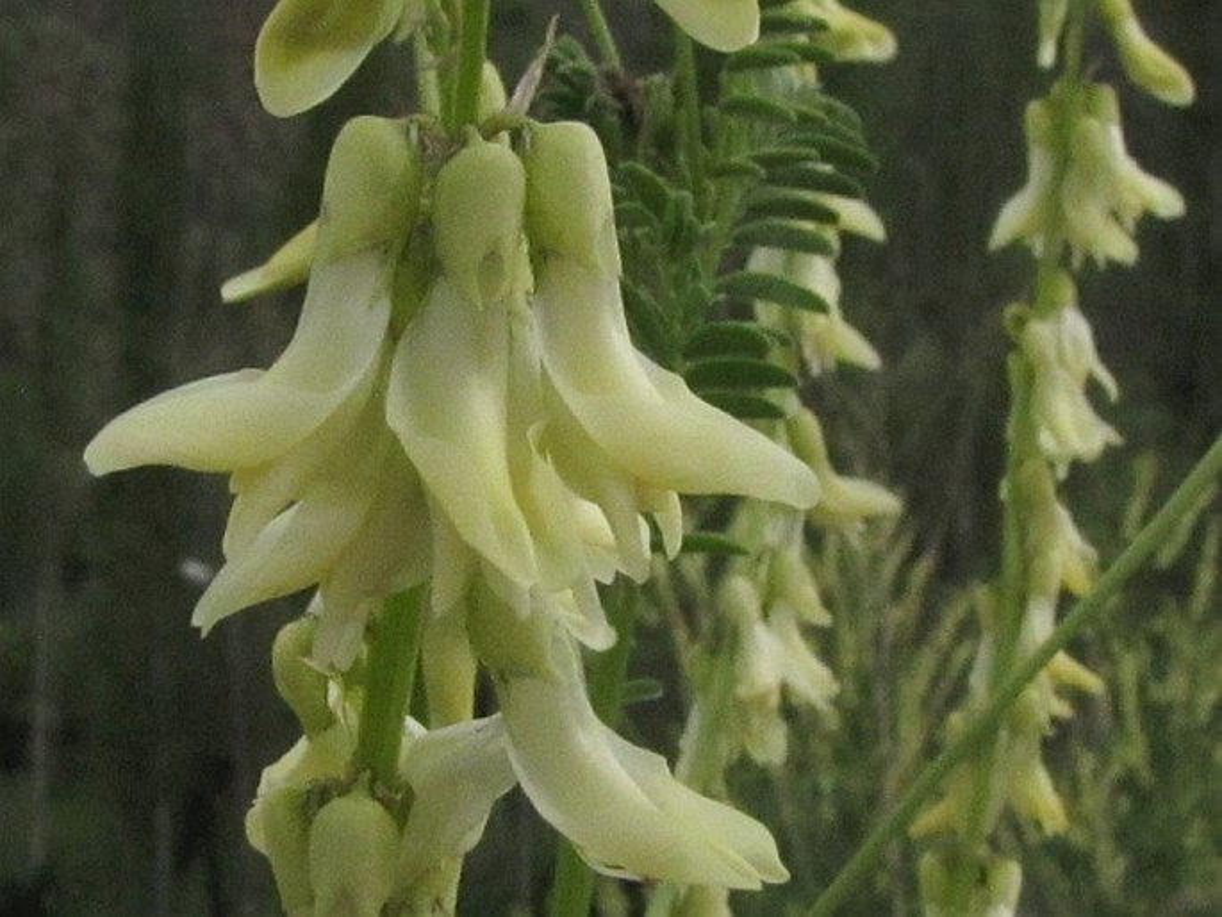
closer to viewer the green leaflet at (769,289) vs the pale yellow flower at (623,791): pale yellow flower
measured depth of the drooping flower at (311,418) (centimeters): 10.1
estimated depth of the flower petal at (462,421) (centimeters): 10.0
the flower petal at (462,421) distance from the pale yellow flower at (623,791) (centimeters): 1.4
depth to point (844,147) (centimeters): 16.0
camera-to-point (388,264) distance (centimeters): 10.6
